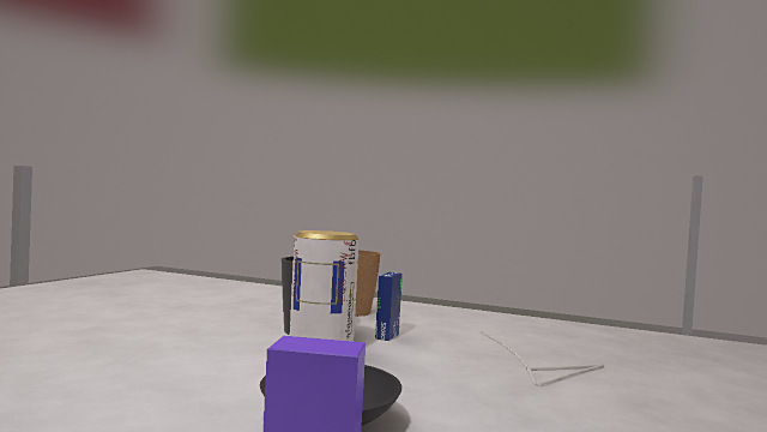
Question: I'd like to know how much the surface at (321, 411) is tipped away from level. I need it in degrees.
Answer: 90

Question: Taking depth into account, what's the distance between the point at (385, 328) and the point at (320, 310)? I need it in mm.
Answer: 110

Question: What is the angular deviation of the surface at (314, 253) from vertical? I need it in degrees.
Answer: 0

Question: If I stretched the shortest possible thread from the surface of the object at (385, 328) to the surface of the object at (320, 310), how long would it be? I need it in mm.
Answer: 44

